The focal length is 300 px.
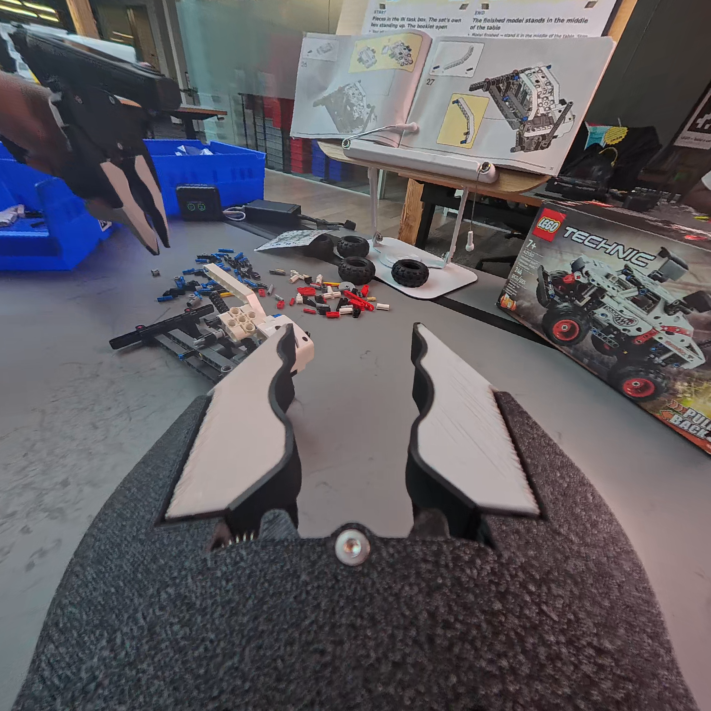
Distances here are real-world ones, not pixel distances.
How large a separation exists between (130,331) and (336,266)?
29.9 centimetres

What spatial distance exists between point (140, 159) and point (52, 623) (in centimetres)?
45.4

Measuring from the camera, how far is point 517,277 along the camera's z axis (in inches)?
15.39

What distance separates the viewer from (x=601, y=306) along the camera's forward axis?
1.008 feet

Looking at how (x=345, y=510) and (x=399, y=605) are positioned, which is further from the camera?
(x=345, y=510)

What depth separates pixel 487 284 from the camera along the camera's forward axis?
1.630ft

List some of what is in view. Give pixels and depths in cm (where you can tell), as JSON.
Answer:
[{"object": "white sheet", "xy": [481, 19], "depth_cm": 34.3}, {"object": "open instruction booklet", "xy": [461, 96], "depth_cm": 35.7}, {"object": "half-built black-and-white chassis", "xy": [215, 331]}, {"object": "table", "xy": [77, 404], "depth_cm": 23.5}]

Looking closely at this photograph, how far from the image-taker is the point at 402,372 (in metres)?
0.303

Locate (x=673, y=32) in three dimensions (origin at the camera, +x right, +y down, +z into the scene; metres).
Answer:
(2.346, -2.390, 2.204)

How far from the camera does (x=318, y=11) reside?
3.471m

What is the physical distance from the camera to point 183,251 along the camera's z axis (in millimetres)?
479

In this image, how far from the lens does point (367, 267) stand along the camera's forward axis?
17.23 inches

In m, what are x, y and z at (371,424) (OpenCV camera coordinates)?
(0.014, 0.057, 0.249)

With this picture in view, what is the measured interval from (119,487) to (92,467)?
18.8 centimetres

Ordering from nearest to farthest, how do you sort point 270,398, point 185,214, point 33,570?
point 270,398 → point 33,570 → point 185,214

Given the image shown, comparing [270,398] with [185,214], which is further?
[185,214]

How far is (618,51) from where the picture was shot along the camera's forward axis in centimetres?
238.8

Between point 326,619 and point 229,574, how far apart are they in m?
0.017
